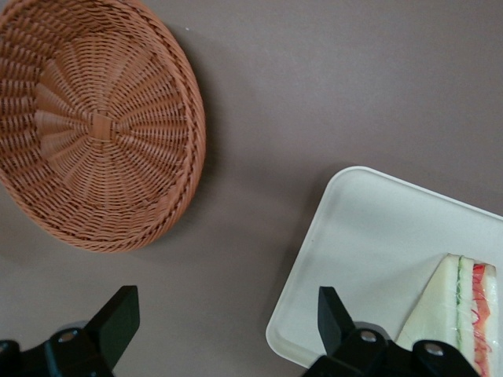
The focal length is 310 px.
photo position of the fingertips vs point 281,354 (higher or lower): higher
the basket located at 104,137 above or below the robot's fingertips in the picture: above
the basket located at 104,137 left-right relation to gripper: left
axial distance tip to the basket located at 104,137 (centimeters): 23
